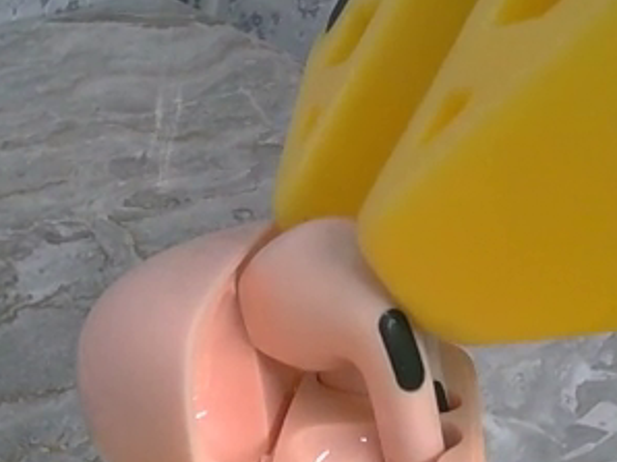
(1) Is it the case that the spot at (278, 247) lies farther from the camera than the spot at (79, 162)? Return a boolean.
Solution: false
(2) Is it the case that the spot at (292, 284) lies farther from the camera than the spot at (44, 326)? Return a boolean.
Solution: false
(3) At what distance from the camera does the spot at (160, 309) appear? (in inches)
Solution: 2.6 in
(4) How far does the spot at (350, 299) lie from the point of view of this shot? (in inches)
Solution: 2.7 in
